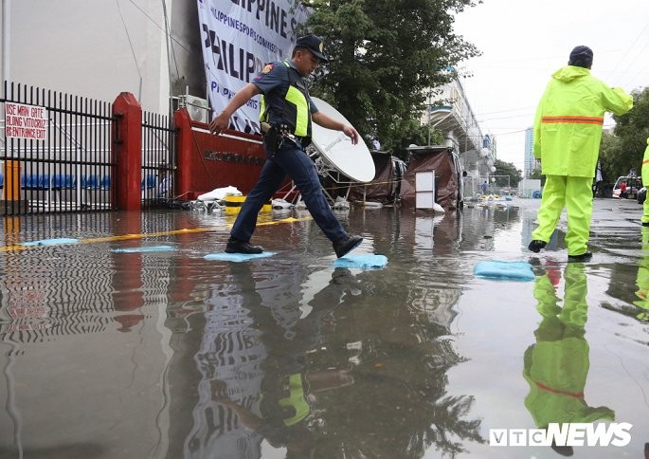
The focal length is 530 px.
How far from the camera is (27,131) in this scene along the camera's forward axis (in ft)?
28.8

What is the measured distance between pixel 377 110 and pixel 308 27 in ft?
11.1

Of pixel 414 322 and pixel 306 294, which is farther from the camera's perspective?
pixel 306 294

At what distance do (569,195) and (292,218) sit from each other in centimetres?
575

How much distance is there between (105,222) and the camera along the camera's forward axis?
7.85 m

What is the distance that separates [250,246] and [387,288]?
1.76 m

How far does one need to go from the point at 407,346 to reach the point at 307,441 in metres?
0.84

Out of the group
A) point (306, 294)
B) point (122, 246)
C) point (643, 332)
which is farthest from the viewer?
point (122, 246)

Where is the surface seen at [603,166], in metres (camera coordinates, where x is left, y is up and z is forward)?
(-28.20, 6.38, 53.38)

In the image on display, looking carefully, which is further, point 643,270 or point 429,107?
point 429,107

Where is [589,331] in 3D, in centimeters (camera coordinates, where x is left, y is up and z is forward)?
(-120, -46, 238)

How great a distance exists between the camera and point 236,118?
15289mm

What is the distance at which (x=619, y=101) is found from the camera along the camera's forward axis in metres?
4.49

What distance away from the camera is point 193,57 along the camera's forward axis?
50.8ft

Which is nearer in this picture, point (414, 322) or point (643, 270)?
point (414, 322)

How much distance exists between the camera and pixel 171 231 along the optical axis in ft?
21.4

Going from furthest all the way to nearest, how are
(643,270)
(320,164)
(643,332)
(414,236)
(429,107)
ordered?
(429,107), (320,164), (414,236), (643,270), (643,332)

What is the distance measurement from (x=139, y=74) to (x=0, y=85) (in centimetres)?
466

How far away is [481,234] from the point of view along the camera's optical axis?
23.7 ft

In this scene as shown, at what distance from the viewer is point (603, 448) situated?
1.40 meters

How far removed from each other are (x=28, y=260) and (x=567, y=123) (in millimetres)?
4610

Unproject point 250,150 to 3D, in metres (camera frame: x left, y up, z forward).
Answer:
(2.20, 2.35, 15.67)

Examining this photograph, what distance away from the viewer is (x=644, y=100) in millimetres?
34844
